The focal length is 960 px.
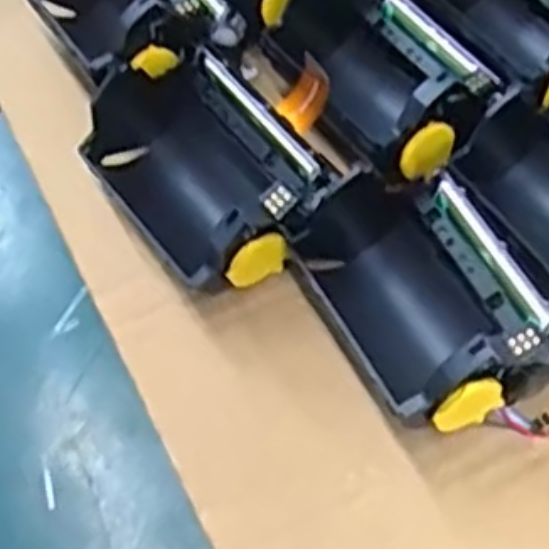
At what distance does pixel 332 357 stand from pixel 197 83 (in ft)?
0.31

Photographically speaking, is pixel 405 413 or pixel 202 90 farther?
pixel 202 90

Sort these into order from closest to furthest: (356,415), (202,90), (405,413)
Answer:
1. (405,413)
2. (356,415)
3. (202,90)

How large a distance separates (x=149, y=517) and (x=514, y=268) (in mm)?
142

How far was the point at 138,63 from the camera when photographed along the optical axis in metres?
0.29

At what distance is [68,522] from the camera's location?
1.035 ft

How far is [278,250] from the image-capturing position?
280mm

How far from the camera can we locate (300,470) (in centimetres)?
26.4

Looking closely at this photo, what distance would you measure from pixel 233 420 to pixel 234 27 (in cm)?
12.6

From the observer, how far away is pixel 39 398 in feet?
1.11

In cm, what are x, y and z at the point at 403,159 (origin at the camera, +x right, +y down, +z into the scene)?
(3.9, -3.5, 28.7)

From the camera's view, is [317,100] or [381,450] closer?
[381,450]

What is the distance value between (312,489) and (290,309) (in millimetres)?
55

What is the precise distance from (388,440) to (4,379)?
0.15m

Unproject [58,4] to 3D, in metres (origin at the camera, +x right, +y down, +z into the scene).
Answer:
(-0.076, -0.095, 0.334)

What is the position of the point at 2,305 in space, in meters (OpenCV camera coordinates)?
(-0.102, 0.012, 0.357)

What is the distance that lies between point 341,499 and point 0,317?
0.525 ft

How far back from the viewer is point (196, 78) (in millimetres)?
298

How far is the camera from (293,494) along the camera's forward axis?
26.1cm

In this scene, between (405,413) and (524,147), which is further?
(524,147)

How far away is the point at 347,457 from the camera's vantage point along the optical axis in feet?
0.87

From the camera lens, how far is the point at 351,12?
13.01 inches

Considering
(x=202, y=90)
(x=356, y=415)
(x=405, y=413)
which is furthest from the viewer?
(x=202, y=90)
